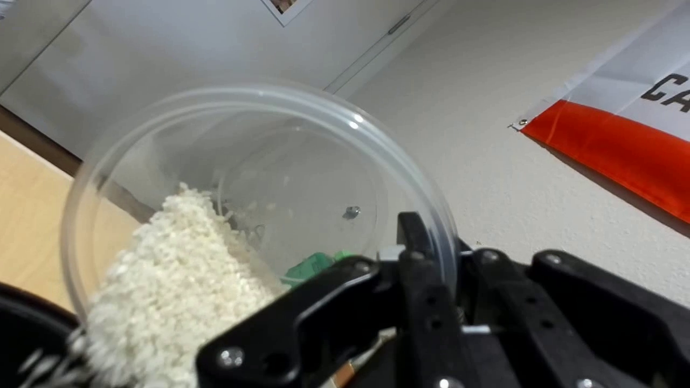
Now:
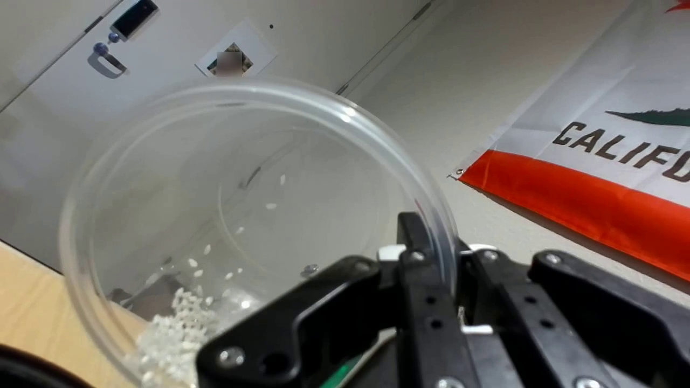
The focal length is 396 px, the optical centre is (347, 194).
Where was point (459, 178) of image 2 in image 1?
[521, 129]
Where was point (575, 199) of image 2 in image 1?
[657, 165]
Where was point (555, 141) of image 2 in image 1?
[644, 95]
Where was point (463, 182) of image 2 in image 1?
[526, 135]
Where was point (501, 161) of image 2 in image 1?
[574, 115]
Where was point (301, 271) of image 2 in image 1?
[310, 249]
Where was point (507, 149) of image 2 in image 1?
[583, 100]
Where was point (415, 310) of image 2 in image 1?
on the gripper
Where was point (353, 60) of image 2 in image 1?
out of view
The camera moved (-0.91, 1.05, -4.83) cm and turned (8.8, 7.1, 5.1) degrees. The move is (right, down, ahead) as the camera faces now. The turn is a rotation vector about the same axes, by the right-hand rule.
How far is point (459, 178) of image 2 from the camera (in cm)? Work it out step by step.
Same point in image 1: (521, 129)
Lens distortion: small
Without the rotation = (521, 129) rotated by (-8.8, -7.1, -5.1) degrees = (460, 180)
Disparity in y = 180 - 178 = 2 px, too small to triangulate
Depth ≈ 145.7 cm
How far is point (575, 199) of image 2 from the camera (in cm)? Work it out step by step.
Same point in image 1: (657, 165)
Lens distortion: small
Without the rotation = (657, 165) rotated by (-8.8, -7.1, -5.1) degrees = (583, 203)
Disparity in x = 583 - 575 = 8 px, too small to triangulate
Depth ≈ 105.5 cm
